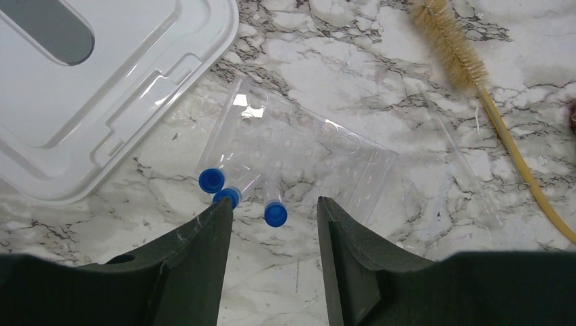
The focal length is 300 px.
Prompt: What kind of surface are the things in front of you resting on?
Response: A white, grey-veined marble-look surface

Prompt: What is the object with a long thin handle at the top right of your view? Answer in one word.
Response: Brush

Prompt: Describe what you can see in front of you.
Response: Clear plastic pieces lie on a pale, marble-patterned surface, with three round blue caps or ends near the middle. A white plastic lid or tray with a grey oval patch is at the top left, and a tan-bristled brush is on the right. Two dark gripper fingers reach in from the bottom edge.

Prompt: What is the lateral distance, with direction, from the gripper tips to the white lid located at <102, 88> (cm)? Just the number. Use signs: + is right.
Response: -12.8

